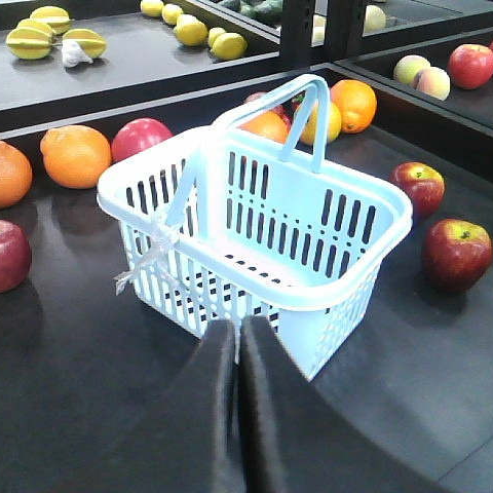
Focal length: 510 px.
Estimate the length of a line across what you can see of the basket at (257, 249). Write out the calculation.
True size ≈ 28.3 cm
Endpoints: (146, 303), (391, 185)
Size in pixels = √((391 - 146)² + (303 - 185)²) = 272 px
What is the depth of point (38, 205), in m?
0.734
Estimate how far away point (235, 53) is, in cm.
122.0
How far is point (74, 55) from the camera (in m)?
1.160
